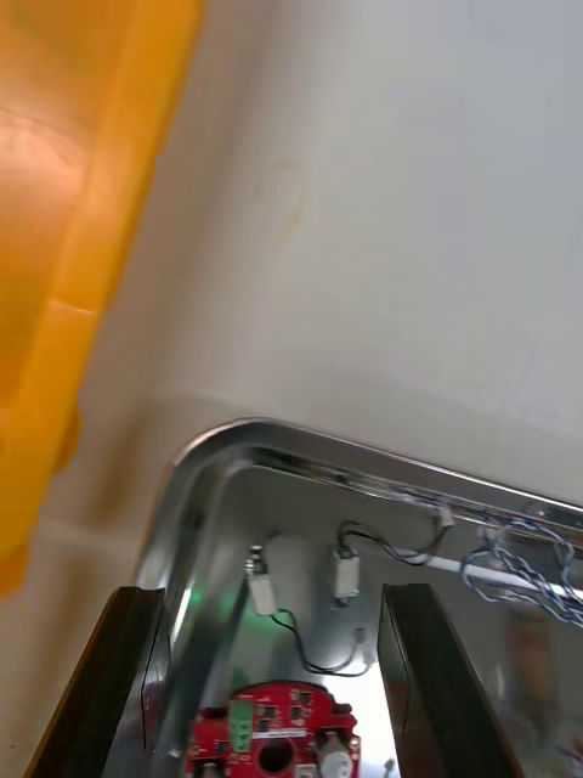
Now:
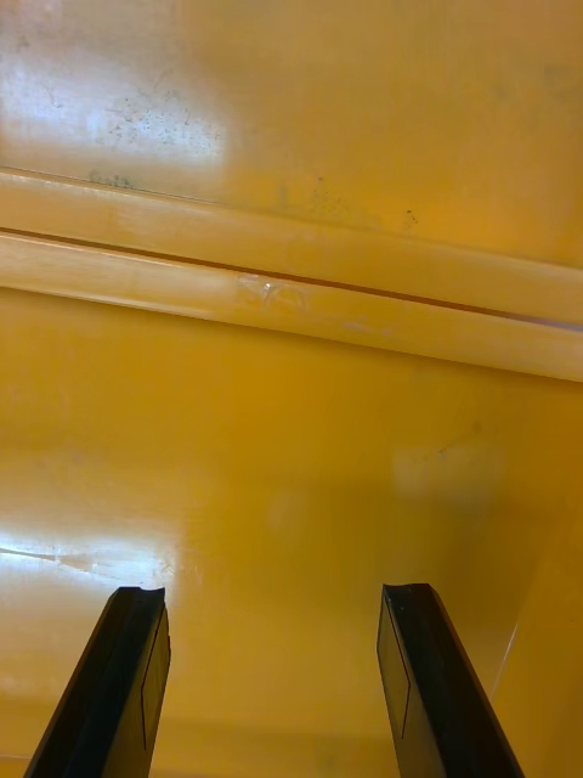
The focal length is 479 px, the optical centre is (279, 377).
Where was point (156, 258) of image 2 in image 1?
out of view
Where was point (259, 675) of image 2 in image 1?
out of view
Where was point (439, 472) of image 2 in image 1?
out of view
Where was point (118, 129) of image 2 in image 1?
out of view
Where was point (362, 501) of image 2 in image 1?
out of view
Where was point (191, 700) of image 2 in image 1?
out of view
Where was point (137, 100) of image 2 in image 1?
out of view
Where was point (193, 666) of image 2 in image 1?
out of view
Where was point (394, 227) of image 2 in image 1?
out of view
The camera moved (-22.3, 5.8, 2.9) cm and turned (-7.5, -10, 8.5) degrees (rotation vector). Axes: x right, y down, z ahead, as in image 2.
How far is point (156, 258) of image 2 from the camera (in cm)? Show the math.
Match in image 1: out of view, so can't triangulate
Depth ~ 13.3 cm
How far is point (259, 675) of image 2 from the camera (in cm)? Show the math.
Match in image 1: out of view, so can't triangulate
Depth ~ 25.2 cm
